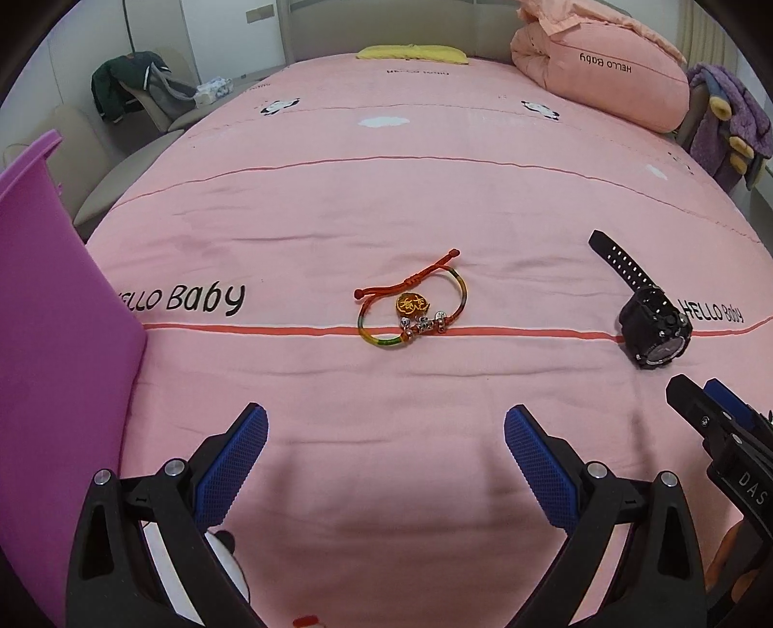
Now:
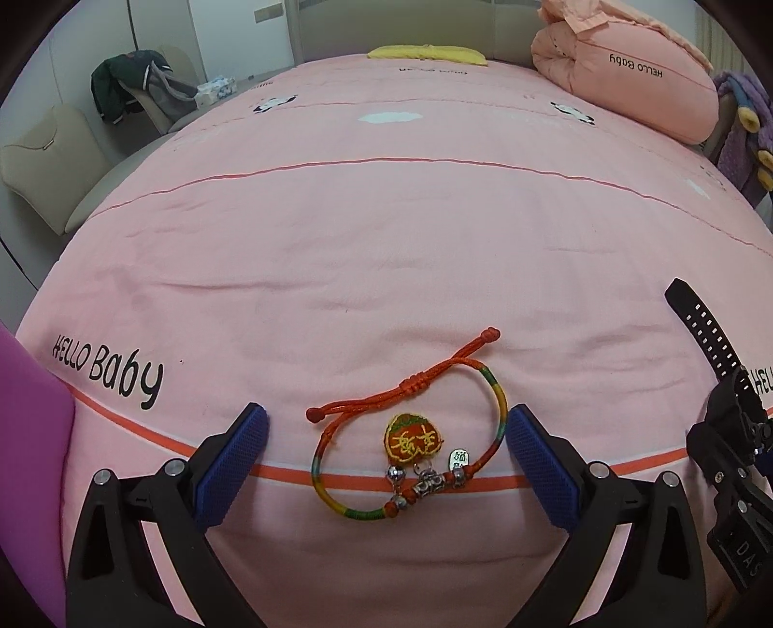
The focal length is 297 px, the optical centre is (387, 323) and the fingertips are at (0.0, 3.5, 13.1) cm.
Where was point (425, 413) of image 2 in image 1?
[419, 292]
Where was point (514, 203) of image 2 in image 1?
[475, 185]
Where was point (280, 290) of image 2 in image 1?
[326, 238]
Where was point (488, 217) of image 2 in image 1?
[456, 195]
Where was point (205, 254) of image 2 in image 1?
[262, 221]
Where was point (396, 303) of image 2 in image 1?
[400, 242]
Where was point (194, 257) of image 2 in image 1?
[254, 223]
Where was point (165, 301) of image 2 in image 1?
[237, 250]
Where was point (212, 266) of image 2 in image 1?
[272, 227]
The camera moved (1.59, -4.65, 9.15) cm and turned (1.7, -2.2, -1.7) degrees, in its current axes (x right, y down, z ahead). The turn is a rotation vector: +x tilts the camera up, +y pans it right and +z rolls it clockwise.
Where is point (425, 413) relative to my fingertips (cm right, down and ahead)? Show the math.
In image 1: (419, 292)
Lens distortion: small
Corrected for the turn = (419, 292) rotated by (-1.7, 2.2, 1.7) degrees = (431, 302)
Disparity in y = 302 - 413 = -111 px
Pixels from centre = 302 - 323 = -21 px
Depth = (focal length * move down - pixels from centre * move ahead) / disparity = (297 * (-4.65) - (-21) * 9.15) / (-111) = (-1381.05 - (-192.15)) / (-111) = -1188.9 / (-111) = 10.7 cm
Right of the camera ≈ 1.4 cm
Down from the camera ≈ 3.4 cm
From the fingertips = (right, down, depth) - fingertips = (1.4, 3.4, 10.7) - (0.0, 3.5, 13.1) = (1.4, -0.1, -2.4) cm
Between the fingers? yes
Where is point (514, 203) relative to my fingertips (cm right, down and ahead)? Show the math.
In image 1: (475, 185)
Lens distortion: large, but it has little effect on this depth
Corrected for the turn = (475, 185) rotated by (-1.7, 2.2, 1.7) degrees = (490, 197)
Disparity in x = 490 - 514 = -24 px
Pixels from centre = 490 - 387 = 103 px
Depth = (focal length * move right - pixels from centre * move ahead) / disparity = (297 * 1.59 - 103 * 9.15) / (-24) = (472.23 - 942.45) / (-24) = -470.22 / (-24) = 19.6 cm
Right of the camera ≈ 9.6 cm
Down from the camera ≈ -9.0 cm
From the fingertips = (right, down, depth) - fingertips = (9.6, -9.0, 19.6) - (0.0, 3.5, 13.1) = (9.6, -12.5, 6.5) cm
Between the fingers? no
